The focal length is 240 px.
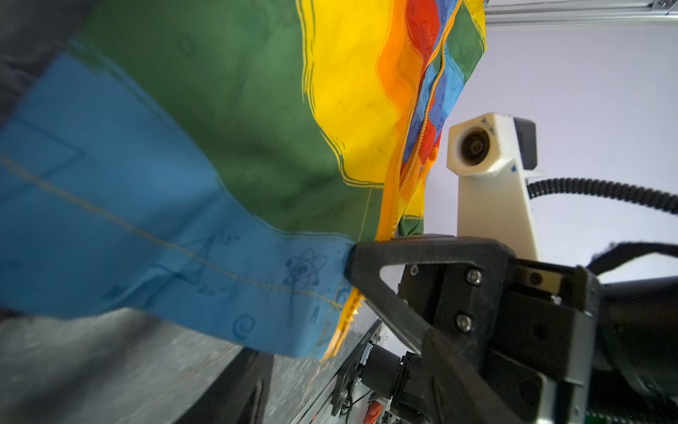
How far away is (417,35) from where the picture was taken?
17.4 cm

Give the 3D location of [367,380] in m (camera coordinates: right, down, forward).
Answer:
(0.040, 0.264, 0.390)

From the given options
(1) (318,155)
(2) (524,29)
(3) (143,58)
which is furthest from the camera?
(2) (524,29)

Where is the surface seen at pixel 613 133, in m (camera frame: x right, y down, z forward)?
(0.608, -0.157, 0.533)

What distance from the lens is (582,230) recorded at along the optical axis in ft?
1.811

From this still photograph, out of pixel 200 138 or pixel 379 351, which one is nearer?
pixel 200 138

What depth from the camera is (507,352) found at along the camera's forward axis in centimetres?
11.1

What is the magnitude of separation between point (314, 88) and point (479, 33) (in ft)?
1.242

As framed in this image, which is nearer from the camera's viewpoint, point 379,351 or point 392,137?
point 392,137

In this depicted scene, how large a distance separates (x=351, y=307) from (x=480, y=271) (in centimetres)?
6.6

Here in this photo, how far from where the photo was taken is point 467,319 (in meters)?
0.113

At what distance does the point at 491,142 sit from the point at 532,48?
68.8 cm

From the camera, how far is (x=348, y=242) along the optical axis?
0.110 metres

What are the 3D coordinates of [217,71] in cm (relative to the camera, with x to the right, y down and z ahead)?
(-3.2, -3.3, 6.1)

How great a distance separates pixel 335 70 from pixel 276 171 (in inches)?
2.03

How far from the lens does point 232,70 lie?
65 millimetres

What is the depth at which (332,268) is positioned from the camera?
102 mm

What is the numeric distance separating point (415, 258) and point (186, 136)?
0.097 m

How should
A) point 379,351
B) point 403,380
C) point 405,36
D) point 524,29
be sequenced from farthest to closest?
point 524,29 → point 379,351 → point 403,380 → point 405,36

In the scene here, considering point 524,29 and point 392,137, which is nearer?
point 392,137

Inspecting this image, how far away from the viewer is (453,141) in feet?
0.522

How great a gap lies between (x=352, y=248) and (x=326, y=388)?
0.897ft

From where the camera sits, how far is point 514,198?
0.447 feet
